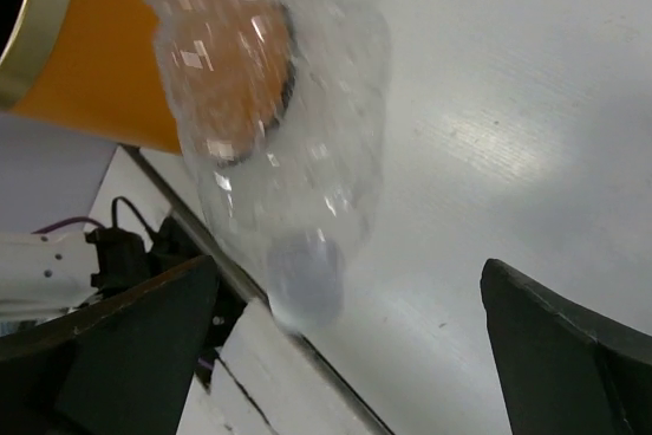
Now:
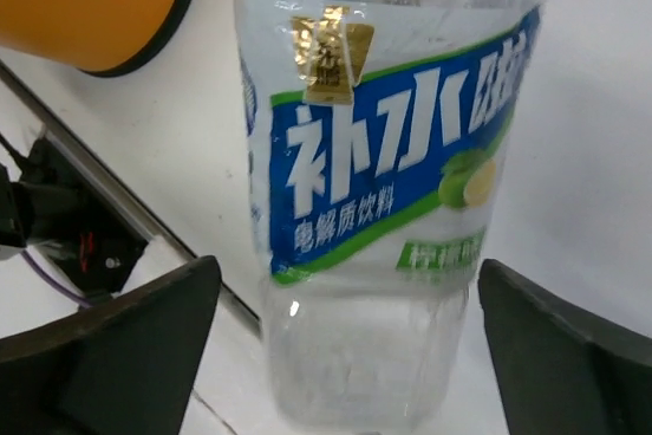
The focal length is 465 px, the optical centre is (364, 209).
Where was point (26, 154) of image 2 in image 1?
[157, 230]
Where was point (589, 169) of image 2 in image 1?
[625, 239]
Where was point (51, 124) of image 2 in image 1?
[177, 206]
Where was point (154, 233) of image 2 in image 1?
[252, 296]
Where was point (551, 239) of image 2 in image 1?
[593, 302]
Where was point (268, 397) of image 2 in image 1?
out of view
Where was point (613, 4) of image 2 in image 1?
[634, 96]
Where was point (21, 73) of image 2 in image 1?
[159, 168]
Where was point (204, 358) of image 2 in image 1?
[290, 409]
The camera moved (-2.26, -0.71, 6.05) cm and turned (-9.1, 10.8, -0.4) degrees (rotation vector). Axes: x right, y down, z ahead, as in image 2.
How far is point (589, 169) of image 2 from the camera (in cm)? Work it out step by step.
Same point in image 1: (625, 239)
Lens distortion: small
Without the rotation = (625, 239) rotated by (9.1, -10.8, 0.4) degrees = (520, 167)
Parallax in x = 520 - 589 = -69 px
Pixels from centre = 520 - 364 = 156 px
Depth = (focal length * move right - pixels from centre * move ahead) / parallax = (465 * (-2.26) - 156 * 6.05) / (-69) = (-1050.9 - 943.8) / (-69) = -1994.7 / (-69) = 28.9 cm
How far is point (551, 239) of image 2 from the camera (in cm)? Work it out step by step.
Same point in image 1: (593, 302)
Lens distortion: small
Without the rotation = (593, 302) rotated by (9.1, -10.8, 0.4) degrees = (489, 224)
Parallax in x = 489 - 551 = -62 px
Pixels from centre = 489 - 364 = 125 px
Depth = (focal length * move right - pixels from centre * move ahead) / parallax = (465 * (-2.26) - 125 * 6.05) / (-62) = (-1050.9 - 756.25) / (-62) = -1807.15 / (-62) = 29.1 cm
